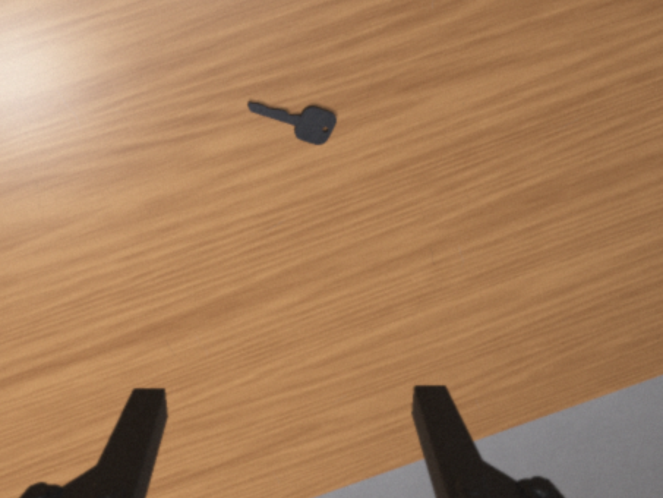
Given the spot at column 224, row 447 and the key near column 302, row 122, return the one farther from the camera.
the spot at column 224, row 447
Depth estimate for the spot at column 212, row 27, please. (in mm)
308 mm
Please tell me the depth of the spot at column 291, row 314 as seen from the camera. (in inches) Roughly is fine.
18 in
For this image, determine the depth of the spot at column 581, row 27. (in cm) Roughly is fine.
37 cm
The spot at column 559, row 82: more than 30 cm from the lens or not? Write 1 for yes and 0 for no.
1
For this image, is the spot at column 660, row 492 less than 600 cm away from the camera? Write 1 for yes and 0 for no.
1
